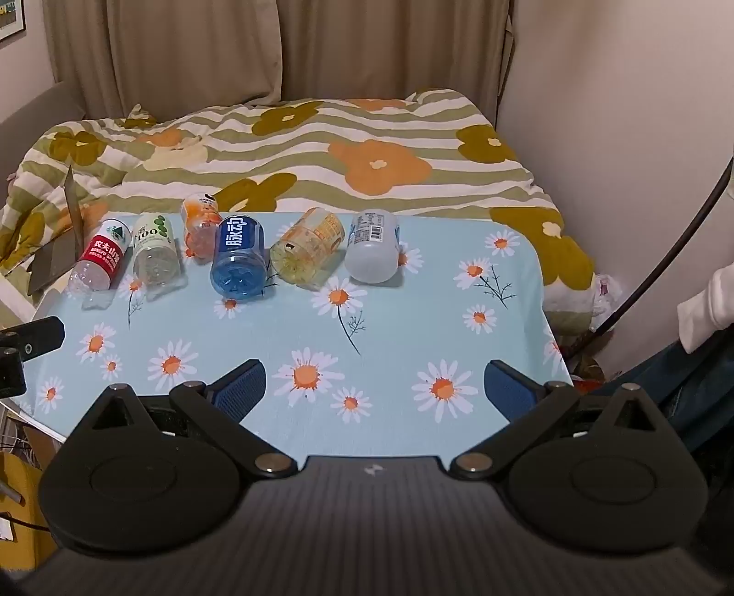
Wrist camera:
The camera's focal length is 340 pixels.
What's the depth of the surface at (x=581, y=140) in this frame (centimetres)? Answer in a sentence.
The surface at (x=581, y=140) is at a depth of 79.7 centimetres.

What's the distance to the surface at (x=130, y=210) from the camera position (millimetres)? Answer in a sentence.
The surface at (x=130, y=210) appears at a camera distance of 811 millimetres.

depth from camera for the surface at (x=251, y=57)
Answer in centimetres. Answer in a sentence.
The distance from the camera to the surface at (x=251, y=57) is 113.6 centimetres.

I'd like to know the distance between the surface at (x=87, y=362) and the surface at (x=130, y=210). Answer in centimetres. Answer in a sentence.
The straight-line distance between the surface at (x=87, y=362) and the surface at (x=130, y=210) is 69.7 centimetres.

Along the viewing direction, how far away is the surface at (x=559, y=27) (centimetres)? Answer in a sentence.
The camera is separated from the surface at (x=559, y=27) by 74.8 centimetres.

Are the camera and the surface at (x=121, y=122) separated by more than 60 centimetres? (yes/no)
Yes

